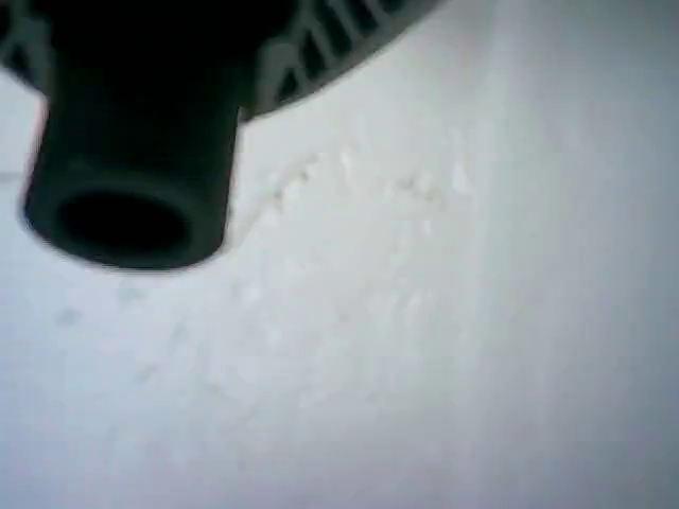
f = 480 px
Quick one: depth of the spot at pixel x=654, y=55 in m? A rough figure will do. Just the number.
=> 0.23
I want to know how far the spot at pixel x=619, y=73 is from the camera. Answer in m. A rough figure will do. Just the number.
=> 0.23
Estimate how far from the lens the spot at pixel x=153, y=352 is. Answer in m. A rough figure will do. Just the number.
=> 0.24
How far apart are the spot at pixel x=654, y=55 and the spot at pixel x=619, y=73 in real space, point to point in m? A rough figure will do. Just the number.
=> 0.02
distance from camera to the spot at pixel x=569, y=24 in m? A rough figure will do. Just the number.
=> 0.22
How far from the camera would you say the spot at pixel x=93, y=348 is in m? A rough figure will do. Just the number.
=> 0.24
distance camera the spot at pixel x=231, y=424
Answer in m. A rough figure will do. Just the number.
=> 0.25
